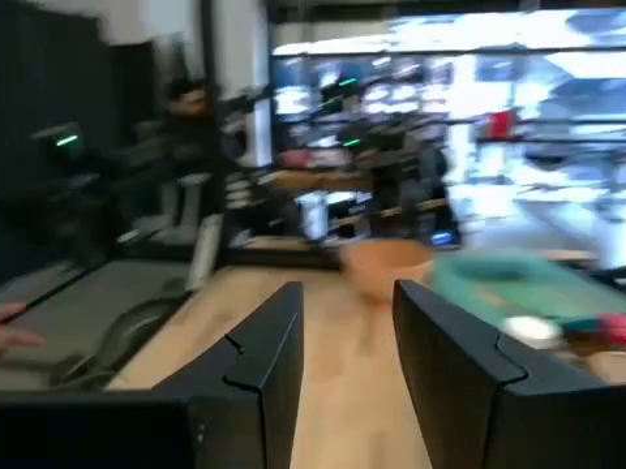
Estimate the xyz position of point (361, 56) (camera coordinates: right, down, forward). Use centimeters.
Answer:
(45.3, -165.0, 391.4)

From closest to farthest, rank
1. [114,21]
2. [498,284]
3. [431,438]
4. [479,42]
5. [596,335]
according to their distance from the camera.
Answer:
[431,438] < [596,335] < [498,284] < [114,21] < [479,42]

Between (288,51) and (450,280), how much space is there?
371.6cm

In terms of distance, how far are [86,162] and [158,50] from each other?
9.025ft

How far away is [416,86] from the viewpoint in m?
3.951

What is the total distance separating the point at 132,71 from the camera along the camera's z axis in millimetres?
3170

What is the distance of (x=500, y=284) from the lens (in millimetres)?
761

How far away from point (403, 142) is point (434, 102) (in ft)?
11.910

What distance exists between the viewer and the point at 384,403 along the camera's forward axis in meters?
0.476

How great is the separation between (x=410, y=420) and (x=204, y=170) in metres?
0.580

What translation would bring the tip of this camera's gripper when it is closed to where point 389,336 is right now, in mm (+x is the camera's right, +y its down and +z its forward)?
(97, 128, 497)

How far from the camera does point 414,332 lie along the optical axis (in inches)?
3.48

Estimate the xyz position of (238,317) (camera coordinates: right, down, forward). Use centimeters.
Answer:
(-11.7, 12.9, 66.6)

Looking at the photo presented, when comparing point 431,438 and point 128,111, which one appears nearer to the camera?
point 431,438

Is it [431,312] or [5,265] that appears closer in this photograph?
[431,312]

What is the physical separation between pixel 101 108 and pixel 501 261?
10.073 feet

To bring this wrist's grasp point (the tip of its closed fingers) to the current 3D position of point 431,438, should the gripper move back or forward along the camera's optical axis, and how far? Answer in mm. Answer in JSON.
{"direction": "back", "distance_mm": 27}

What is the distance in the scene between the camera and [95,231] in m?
0.839

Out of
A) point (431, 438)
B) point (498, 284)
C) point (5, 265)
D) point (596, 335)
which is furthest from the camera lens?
point (5, 265)

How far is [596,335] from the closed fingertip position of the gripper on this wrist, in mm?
424

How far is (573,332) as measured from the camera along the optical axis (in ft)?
1.446

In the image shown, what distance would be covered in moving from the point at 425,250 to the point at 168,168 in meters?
0.644

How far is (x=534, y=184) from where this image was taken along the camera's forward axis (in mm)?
4040

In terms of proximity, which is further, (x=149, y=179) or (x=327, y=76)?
(x=327, y=76)

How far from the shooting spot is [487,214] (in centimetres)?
399.1

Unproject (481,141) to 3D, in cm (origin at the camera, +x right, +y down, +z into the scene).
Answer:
(160.7, -88.8, 401.1)

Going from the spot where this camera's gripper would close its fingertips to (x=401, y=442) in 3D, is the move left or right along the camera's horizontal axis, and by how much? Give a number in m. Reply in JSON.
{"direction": "right", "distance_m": 0.076}
